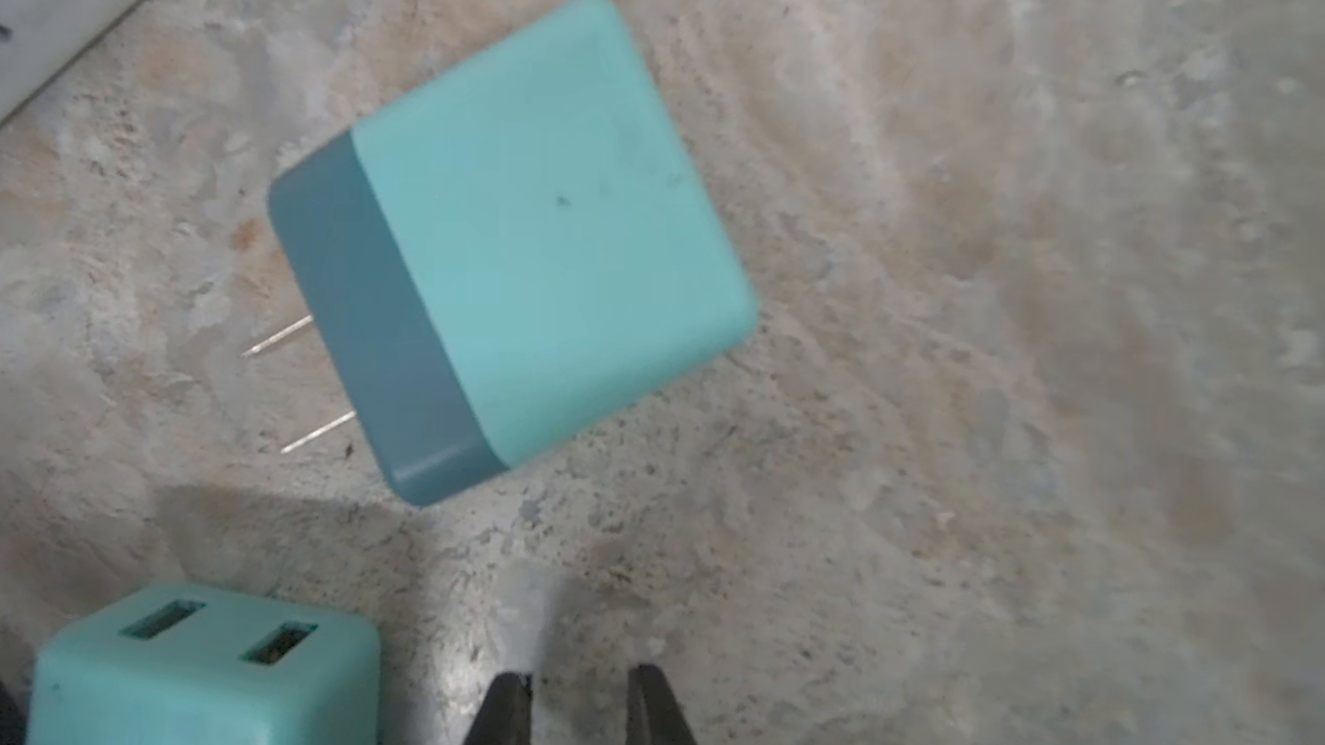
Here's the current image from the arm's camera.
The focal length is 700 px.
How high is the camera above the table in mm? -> 105 mm
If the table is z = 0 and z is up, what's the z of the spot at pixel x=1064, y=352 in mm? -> 0 mm
